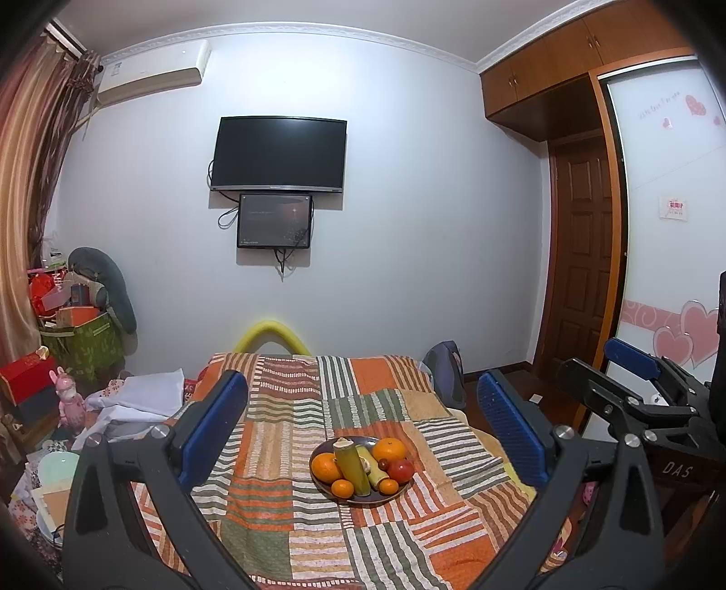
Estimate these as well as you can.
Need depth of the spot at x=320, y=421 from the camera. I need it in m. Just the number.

0.62

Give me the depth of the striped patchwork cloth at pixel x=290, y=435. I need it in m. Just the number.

0.55

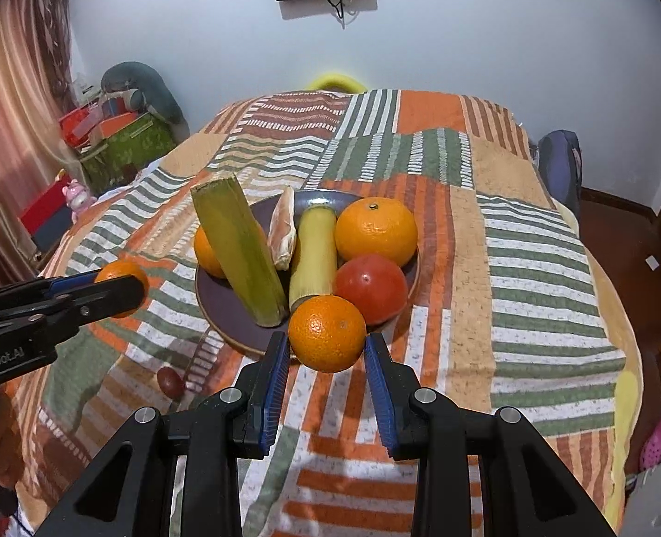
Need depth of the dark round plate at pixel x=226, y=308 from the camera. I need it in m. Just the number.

0.22

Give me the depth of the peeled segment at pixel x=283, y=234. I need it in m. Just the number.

0.22

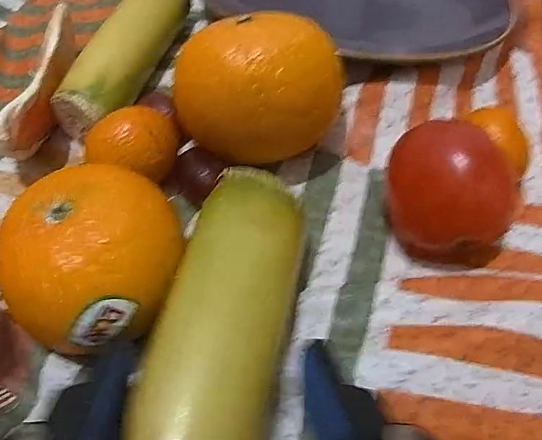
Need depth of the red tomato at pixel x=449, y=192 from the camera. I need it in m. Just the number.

0.13

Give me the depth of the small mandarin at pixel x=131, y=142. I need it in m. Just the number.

0.15

